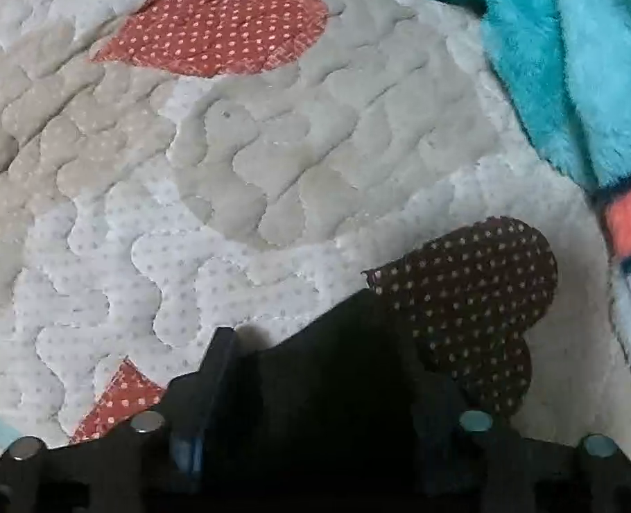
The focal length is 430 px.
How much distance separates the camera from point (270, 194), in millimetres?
142
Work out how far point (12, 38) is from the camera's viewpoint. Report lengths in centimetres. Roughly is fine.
15
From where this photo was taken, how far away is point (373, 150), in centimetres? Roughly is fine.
15
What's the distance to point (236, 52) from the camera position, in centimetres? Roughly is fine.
15
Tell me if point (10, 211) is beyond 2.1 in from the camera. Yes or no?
yes
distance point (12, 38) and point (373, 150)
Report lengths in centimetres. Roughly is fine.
18
